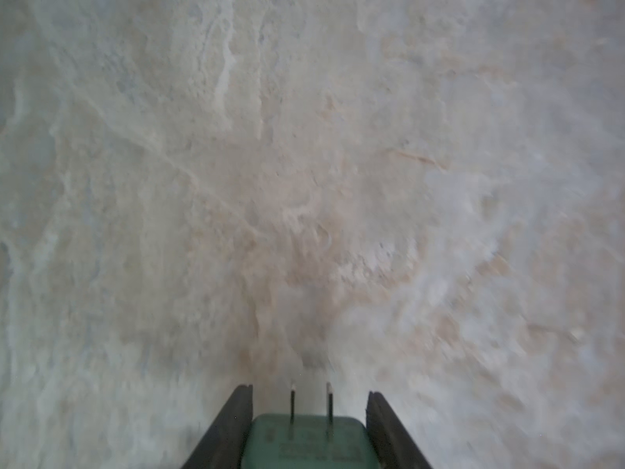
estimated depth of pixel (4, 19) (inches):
4
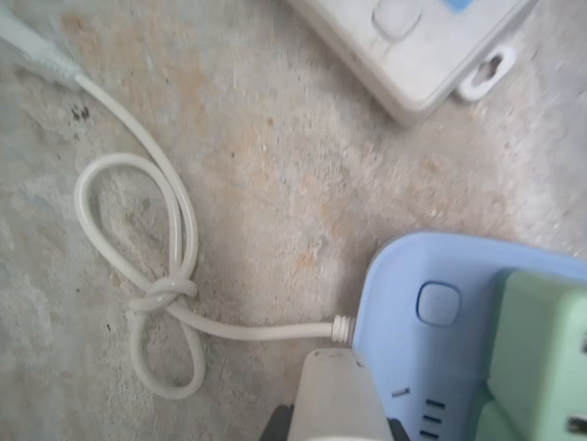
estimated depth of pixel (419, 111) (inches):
5
